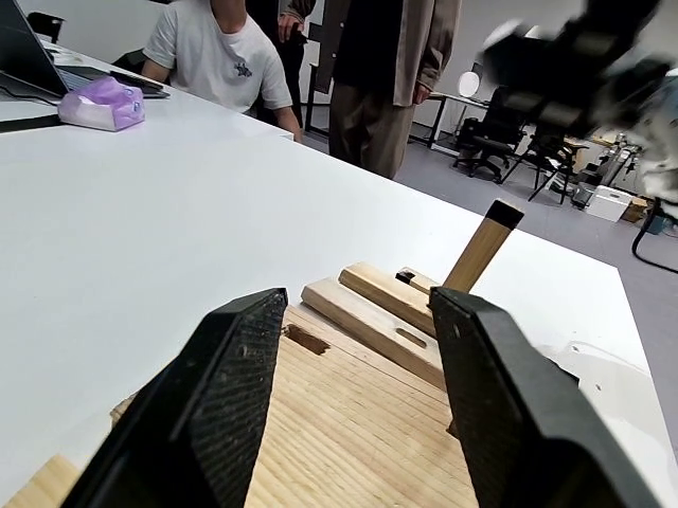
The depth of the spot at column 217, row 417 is 0.06 m.
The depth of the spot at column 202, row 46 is 1.04 m.
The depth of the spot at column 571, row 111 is 0.20 m.
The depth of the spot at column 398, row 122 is 1.18 m.
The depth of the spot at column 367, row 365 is 0.23 m.
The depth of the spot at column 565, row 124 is 0.20 m.
